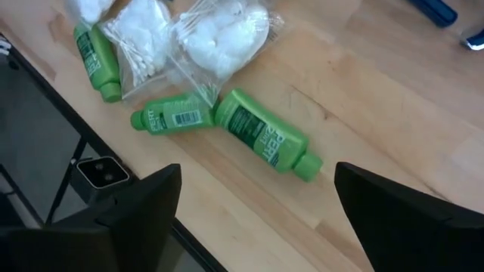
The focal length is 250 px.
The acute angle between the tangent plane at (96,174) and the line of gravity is 8 deg.
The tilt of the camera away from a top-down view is 24 deg.
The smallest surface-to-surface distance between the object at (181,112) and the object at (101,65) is 3.5 cm.
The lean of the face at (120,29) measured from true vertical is 84 deg.
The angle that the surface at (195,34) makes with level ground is 11 deg.
